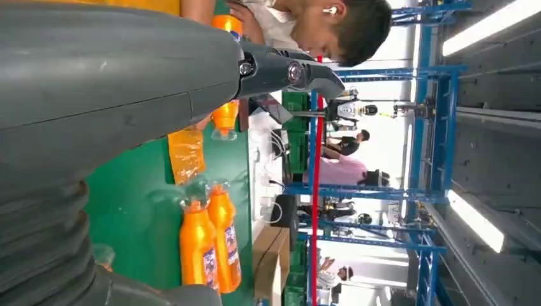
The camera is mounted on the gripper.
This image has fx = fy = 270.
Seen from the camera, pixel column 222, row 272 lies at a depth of 2.1 feet.
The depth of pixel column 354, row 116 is 11.0 feet.
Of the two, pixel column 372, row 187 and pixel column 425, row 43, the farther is pixel column 425, row 43.
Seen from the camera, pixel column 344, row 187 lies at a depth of 8.1 feet.
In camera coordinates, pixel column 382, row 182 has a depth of 8.2 feet.
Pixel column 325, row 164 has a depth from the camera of 8.2 feet.
